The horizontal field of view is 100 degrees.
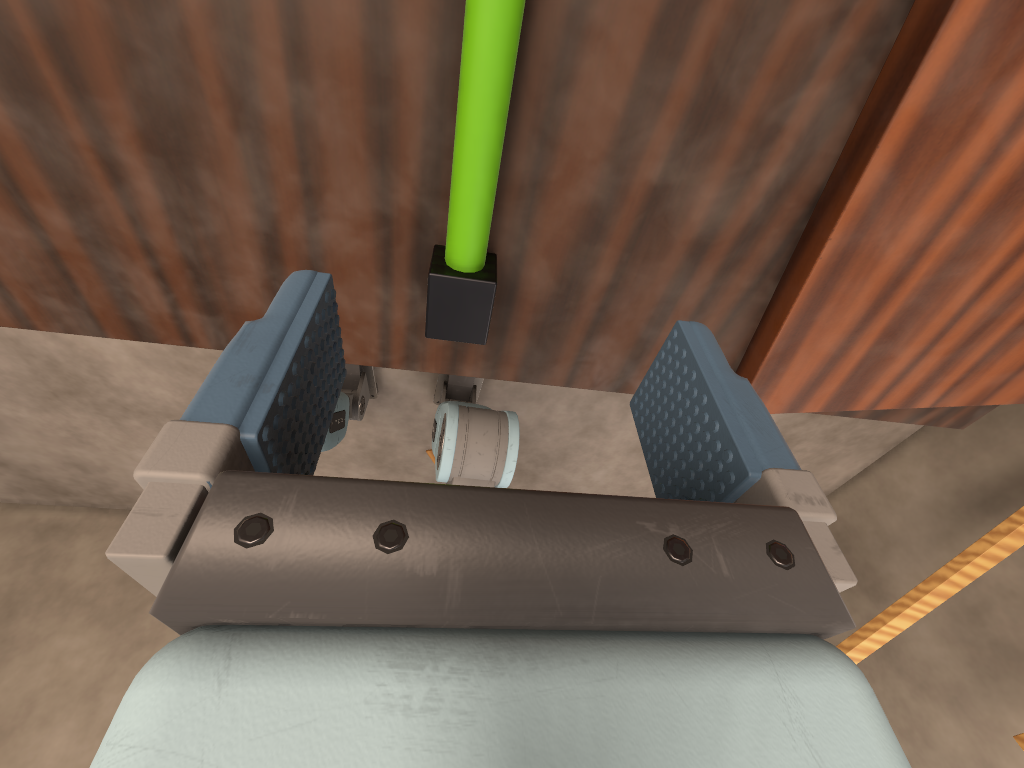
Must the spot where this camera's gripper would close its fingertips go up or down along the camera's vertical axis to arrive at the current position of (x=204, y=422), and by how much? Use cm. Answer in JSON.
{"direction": "down", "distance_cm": 1.7}

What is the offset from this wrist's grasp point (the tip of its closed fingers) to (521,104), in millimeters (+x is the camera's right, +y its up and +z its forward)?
(8, 165, 140)

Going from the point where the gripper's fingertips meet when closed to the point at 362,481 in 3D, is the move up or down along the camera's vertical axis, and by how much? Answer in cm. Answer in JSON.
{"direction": "down", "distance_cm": 2.6}

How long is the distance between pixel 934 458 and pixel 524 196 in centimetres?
179.0

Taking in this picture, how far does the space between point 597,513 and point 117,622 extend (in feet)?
6.828

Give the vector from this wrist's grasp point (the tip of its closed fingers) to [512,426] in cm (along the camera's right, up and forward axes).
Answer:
(0.3, -7.8, 55.2)

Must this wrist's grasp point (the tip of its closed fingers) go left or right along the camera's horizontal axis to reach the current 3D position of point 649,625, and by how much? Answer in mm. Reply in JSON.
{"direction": "right", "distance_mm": 21}

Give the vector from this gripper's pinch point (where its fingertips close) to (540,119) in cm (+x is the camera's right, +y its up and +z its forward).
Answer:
(2.1, 15.9, 14.6)

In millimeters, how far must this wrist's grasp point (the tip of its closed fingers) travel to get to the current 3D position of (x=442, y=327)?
217

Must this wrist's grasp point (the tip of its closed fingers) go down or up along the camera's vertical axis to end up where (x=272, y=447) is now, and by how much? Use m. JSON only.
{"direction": "down", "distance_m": 0.023}

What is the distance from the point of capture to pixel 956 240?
0.314m

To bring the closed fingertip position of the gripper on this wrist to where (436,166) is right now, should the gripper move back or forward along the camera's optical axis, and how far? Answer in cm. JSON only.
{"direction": "forward", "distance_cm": 16.5}

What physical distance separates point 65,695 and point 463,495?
80.86 inches

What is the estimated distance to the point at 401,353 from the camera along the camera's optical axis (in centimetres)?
41.8

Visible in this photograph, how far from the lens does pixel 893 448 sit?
1.534 meters

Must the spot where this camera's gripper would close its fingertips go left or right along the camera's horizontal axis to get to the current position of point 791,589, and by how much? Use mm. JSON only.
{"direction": "right", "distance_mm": 45}

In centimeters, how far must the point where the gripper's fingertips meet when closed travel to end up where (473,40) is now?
19.2

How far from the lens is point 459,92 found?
24.6 centimetres

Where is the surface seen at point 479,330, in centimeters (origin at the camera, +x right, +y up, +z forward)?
(-2.6, 4.2, 34.2)

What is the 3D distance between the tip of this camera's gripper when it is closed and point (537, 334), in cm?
27.8
